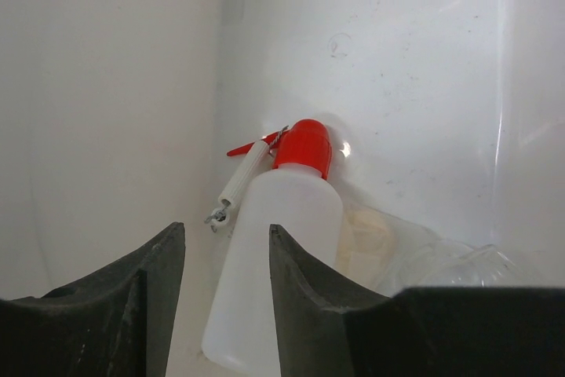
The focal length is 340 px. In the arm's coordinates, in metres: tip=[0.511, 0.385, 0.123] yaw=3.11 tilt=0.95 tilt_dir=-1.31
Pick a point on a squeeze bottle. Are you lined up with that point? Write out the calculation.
Squeeze bottle: at (291, 198)
Going straight down, the gripper lands at: (253, 222)
Offset right in the image ~ 0.020 m
Offset up in the image ~ 0.013 m
Image right, in the arm's axes = (cos(yaw), sin(yaw)) = (cos(3.11), sin(3.11)) = (-1.000, 0.032)
Image up, in the arm's axes = (-sin(yaw), cos(yaw)) = (-0.032, -1.000)
Move = offset right * image right + offset up * image up = 0.020 * (-1.000, 0.032) + 0.013 * (-0.032, -1.000) = (-0.020, -0.012) m
Goal = tip + move = (0.511, 0.385) + (-0.020, -0.012) = (0.491, 0.373) m
Length of the move = sqrt((-0.020)**2 + (-0.012)**2) = 0.023 m
Lined up (within 0.02 m)? 0.023 >= 0.02, so no
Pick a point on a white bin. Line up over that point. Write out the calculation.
White bin: at (85, 102)
Going straight down, the gripper lands at: (253, 222)
Offset right in the image ~ -0.056 m
Offset up in the image ~ 0.055 m
Image right, in the arm's axes = (cos(yaw), sin(yaw)) = (cos(3.11), sin(3.11)) = (-1.000, 0.032)
Image up, in the arm's axes = (-sin(yaw), cos(yaw)) = (-0.032, -1.000)
Move = offset right * image right + offset up * image up = -0.056 * (-1.000, 0.032) + 0.055 * (-0.032, -1.000) = (0.054, -0.057) m
Goal = tip + move = (0.511, 0.385) + (0.054, -0.057) = (0.565, 0.328) m
Length of the move = sqrt(0.054**2 + (-0.057)**2) = 0.079 m
Lined up before the move (within 0.02 m)? 0.079 >= 0.02, so no
